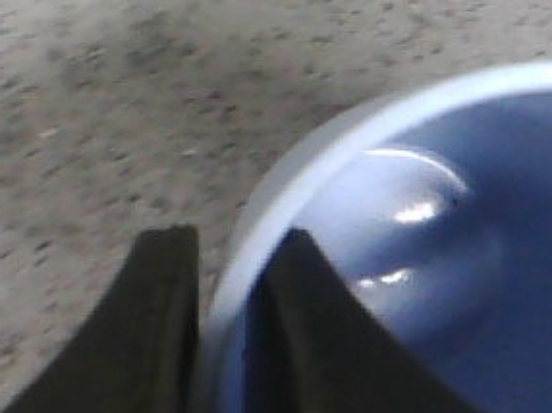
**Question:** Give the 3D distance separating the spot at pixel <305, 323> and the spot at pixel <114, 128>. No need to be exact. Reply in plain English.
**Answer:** Taking depth into account, the spot at pixel <305, 323> and the spot at pixel <114, 128> are 130 mm apart.

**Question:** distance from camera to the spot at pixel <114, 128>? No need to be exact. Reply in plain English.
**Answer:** The depth of the spot at pixel <114, 128> is 214 mm.

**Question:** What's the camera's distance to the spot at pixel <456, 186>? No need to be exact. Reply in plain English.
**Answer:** The spot at pixel <456, 186> has a depth from the camera of 189 mm.

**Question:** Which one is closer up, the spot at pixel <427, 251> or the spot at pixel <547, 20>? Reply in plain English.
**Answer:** Of the spot at pixel <427, 251> and the spot at pixel <547, 20>, nearest the camera position is the spot at pixel <427, 251>.

